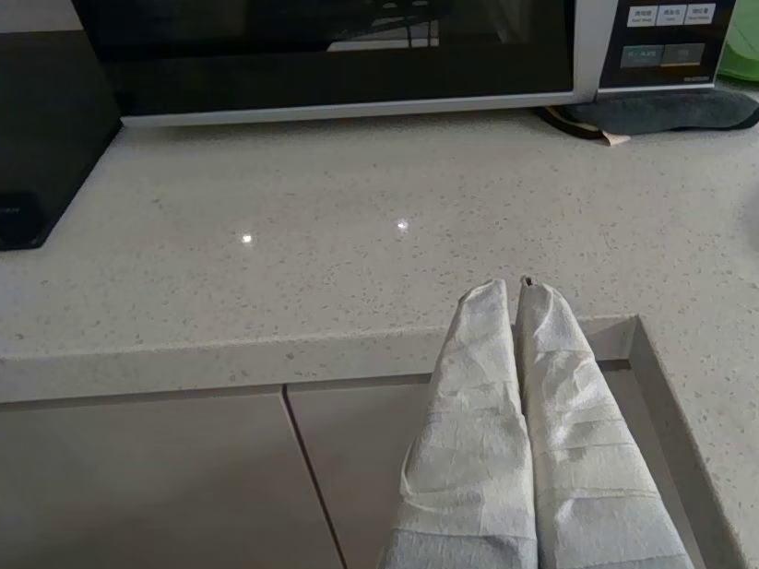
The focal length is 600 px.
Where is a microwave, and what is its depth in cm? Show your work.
Pixel: (209, 61)
Endpoints: (100, 62), (717, 62)
Size in pixels = 717 − 100 = 617 px
True size ≈ 48.3 cm
Distance from the camera = focal length × true size ÷ size in pixels = 600 × 48.3 ÷ 617 = 47.0 cm
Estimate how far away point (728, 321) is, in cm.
34.6
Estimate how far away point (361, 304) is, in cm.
36.3
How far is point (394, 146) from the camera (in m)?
0.50
